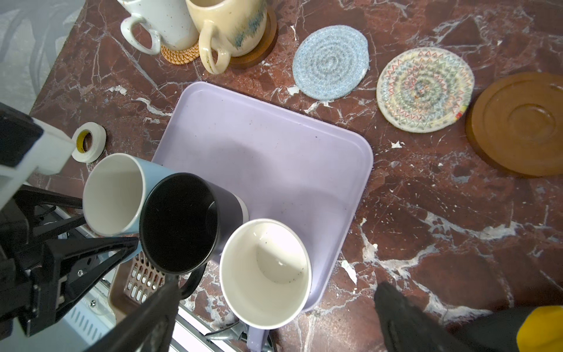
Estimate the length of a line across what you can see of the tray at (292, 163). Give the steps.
Real span ≈ 31.2 cm
Edges: (155, 153), (348, 229)
Apparent span = √((348 − 155)² + (229 − 153)²) = 207 px
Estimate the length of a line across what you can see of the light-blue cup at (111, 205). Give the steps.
Real span ≈ 8.7 cm
Edges: (95, 232), (141, 159)
Apparent span = √((141 − 95)² + (232 − 159)²) = 86 px
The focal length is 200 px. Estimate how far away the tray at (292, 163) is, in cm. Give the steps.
Depth = focal length × real span ÷ apparent span = 200 × 31.2 ÷ 207 = 30.1 cm
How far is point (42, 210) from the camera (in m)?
0.365
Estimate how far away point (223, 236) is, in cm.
18.6
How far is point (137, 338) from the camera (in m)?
0.067
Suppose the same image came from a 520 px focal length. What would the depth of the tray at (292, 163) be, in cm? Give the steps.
Depth = focal length × real span ÷ apparent span = 520 × 31.2 ÷ 207 = 78.4 cm
